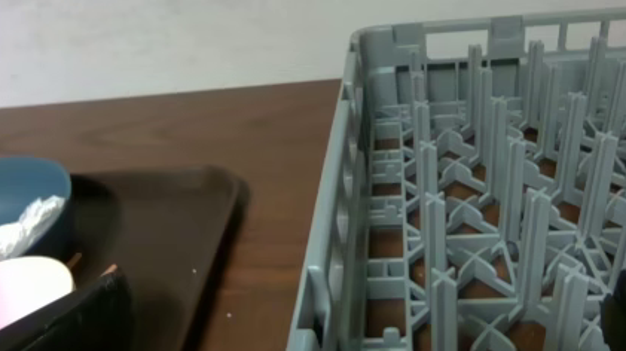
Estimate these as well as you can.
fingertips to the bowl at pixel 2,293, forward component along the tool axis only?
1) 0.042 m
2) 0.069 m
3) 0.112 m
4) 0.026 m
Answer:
3)
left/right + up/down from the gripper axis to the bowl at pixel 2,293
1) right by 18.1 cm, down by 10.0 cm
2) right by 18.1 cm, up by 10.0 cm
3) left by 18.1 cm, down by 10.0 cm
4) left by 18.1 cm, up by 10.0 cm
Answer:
3)
